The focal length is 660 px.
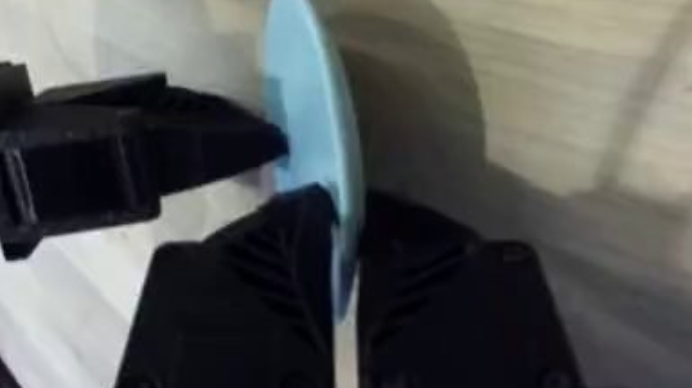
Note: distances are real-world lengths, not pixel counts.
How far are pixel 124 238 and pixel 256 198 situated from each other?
152 millimetres

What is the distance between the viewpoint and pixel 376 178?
0.239 m

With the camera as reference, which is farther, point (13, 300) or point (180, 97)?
point (13, 300)

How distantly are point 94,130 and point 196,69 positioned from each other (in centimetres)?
10.5

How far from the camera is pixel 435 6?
0.664 feet

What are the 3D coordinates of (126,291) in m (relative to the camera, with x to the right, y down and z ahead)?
(-0.142, 0.063, 0.429)

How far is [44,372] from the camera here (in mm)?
609

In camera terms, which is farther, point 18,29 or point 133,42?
point 18,29

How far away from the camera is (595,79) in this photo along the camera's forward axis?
172mm

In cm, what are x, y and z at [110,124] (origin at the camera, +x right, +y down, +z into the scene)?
(-7.7, -2.3, 21.3)

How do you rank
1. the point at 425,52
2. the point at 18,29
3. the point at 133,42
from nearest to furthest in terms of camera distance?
the point at 425,52 < the point at 133,42 < the point at 18,29

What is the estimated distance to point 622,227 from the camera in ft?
0.583

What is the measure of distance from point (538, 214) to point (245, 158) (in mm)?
109

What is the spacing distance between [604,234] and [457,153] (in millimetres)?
52

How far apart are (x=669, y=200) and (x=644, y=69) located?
34 mm

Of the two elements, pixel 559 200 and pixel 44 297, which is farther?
pixel 44 297

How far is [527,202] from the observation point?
197mm

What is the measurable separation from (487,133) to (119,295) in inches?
12.56

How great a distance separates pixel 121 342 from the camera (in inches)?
17.95

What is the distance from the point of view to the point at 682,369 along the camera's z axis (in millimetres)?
176

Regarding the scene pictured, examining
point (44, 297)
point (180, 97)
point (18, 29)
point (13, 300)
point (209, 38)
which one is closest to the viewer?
point (180, 97)

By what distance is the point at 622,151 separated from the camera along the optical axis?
17.2 centimetres

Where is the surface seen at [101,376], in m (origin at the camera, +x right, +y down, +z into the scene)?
(-0.182, 0.136, 0.498)
